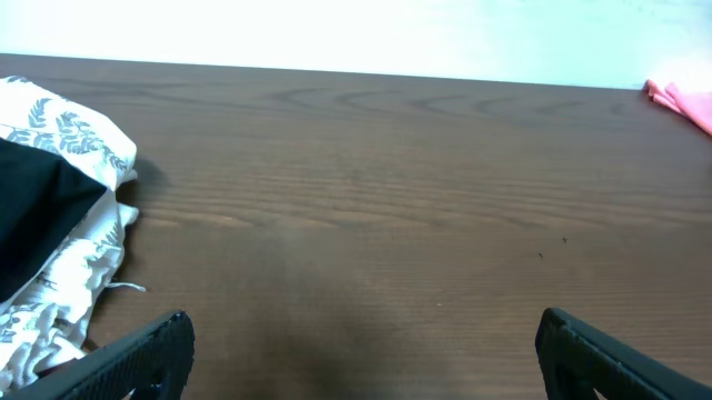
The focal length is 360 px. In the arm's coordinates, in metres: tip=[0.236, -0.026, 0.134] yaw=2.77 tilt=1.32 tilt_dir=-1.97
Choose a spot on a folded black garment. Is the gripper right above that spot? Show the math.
Folded black garment: at (32, 211)
Where the gripper would land: below the picture
Offset right in the picture ≈ -0.177 m
Offset up in the picture ≈ 0.097 m
Picture right, in the arm's axes = (cos(yaw), sin(yaw)) = (cos(2.77), sin(2.77)) = (-0.932, 0.363)
Picture up, in the arm's axes = (-sin(yaw), cos(yaw)) = (-0.363, -0.932)
Move = offset right × picture right + offset up × picture up = -0.177 × (-0.932, 0.363) + 0.097 × (-0.363, -0.932) = (0.130, -0.155) m
Target = tip + move = (0.236, -0.026) + (0.130, -0.155) = (0.366, -0.181) m
Length of the move = √(0.130² + (-0.155)²) = 0.202 m
Lined up (within 0.02 m)? 0.202 ≥ 0.02, so no
